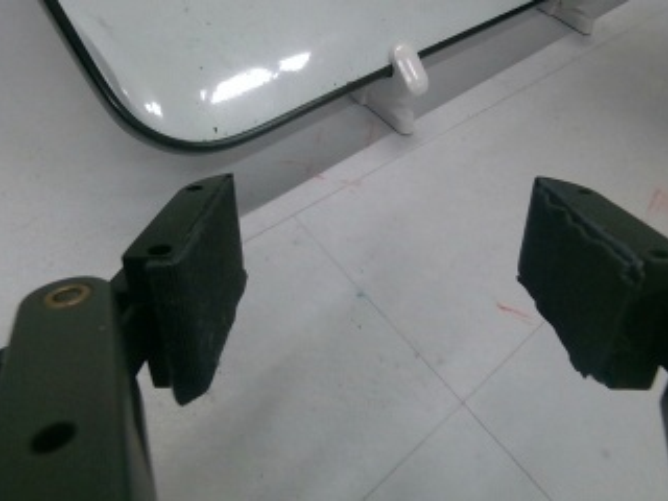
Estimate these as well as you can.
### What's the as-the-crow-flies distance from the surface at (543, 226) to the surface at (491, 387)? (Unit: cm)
7.2 centimeters

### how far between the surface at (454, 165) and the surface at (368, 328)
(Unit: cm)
9.3 centimeters

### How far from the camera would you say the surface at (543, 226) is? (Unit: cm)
9.8 centimeters

